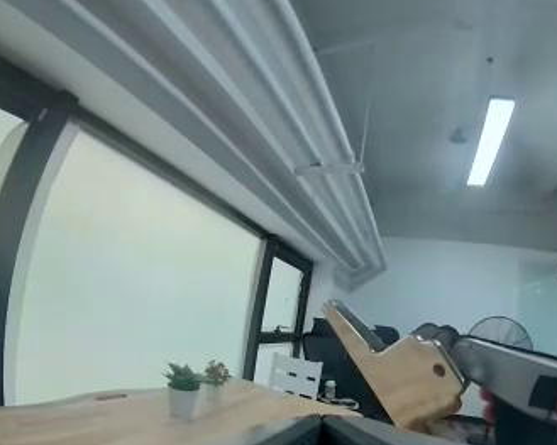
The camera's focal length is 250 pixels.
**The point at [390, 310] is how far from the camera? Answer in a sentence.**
The point at [390, 310] sits 3.08m from the camera.

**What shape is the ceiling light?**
The ceiling light is a long, thin rectangle.

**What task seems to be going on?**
It isn't clear what the task is, but a light wooden object with a metal part is up close near the gripper.

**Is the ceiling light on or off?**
The ceiling light is on.

